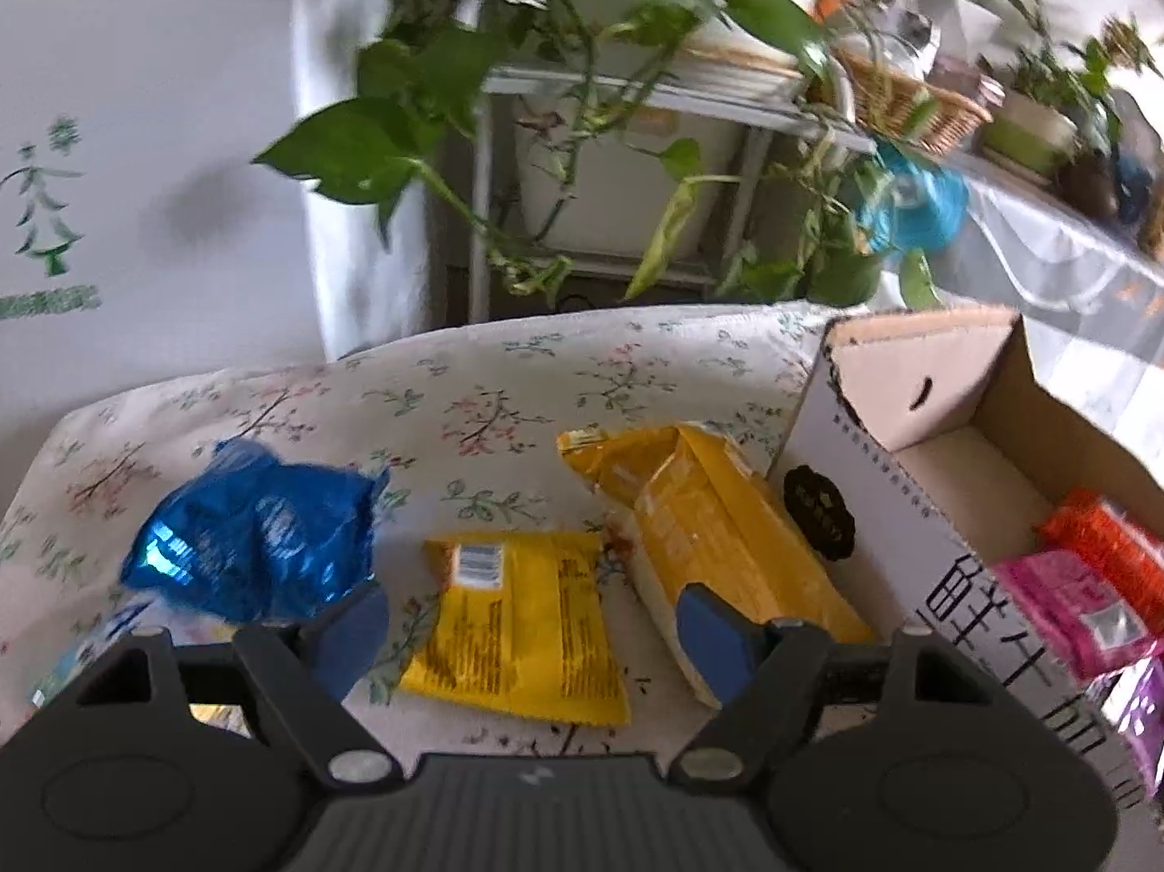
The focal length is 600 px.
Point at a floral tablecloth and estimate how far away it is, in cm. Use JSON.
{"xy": [511, 386], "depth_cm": 31.4}
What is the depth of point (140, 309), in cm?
28.6
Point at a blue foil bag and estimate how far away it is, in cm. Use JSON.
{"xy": [259, 530], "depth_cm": 16.5}
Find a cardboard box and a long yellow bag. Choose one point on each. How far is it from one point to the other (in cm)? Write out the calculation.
Cardboard box: at (864, 490), depth ≈ 18.7 cm
Long yellow bag: at (720, 530), depth ≈ 18.1 cm
Difference across the image ≈ 5.8 cm
Depth difference = 18.7 - 18.1 = 0.6 cm
Distance = sqrt(difference across the image^2 + depth difference^2) = sqrt(5.8^2 + 0.6^2) = 5.8 cm
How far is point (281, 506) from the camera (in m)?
0.174
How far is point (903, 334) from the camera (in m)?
0.211
